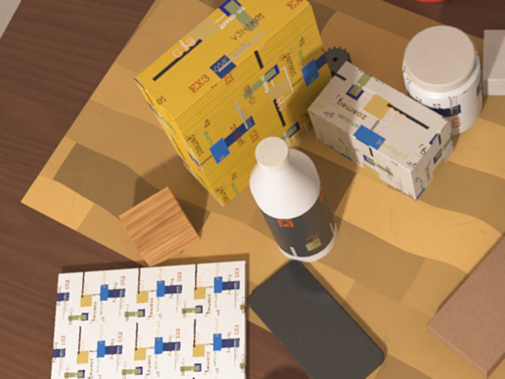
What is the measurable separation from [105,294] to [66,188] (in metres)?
0.143

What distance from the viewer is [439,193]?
1.251 metres

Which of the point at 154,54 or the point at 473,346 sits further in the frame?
the point at 154,54

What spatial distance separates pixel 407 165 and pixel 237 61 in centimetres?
20.4

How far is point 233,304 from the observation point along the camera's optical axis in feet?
4.056

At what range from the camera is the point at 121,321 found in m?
1.253

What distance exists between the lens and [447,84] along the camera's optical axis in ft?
3.866

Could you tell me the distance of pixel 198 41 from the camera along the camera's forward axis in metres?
1.140

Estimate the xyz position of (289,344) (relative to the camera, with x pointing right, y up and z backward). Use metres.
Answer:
(0.037, -0.155, -1.208)

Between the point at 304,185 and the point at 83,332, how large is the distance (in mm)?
303

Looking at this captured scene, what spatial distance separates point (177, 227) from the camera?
49.13 inches

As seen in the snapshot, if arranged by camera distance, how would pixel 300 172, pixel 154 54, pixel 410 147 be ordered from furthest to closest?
pixel 154 54 > pixel 410 147 > pixel 300 172

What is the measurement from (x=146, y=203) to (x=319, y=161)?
0.622 ft

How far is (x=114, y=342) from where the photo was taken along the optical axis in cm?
124.6

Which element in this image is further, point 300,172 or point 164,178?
point 164,178

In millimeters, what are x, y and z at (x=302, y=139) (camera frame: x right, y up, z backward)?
(54, 54, -1308)

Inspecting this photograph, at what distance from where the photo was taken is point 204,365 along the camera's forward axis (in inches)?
47.86
